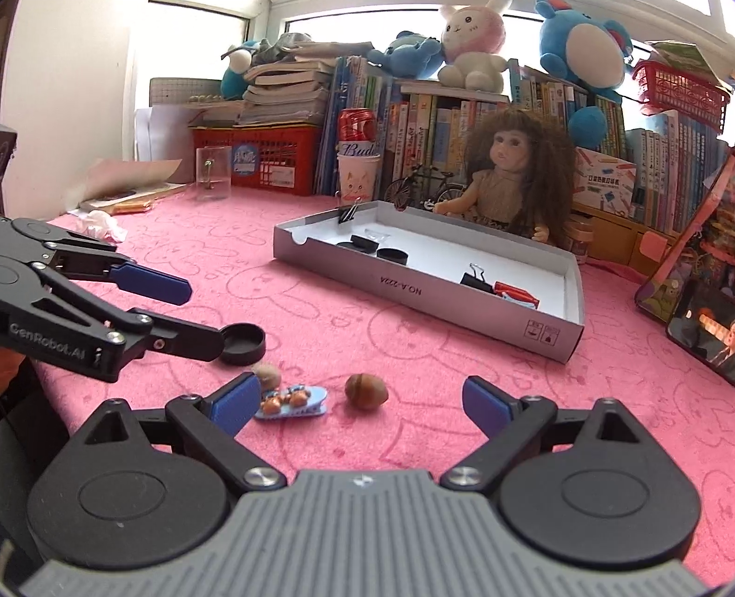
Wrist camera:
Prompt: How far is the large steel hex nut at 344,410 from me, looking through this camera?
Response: This photo doesn't show any large steel hex nut.

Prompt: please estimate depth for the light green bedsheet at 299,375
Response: I don't see a light green bedsheet.

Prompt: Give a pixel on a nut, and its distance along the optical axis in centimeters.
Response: 367,391, 18.1 cm

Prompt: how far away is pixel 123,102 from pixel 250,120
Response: Around 32.0 cm, point to point.

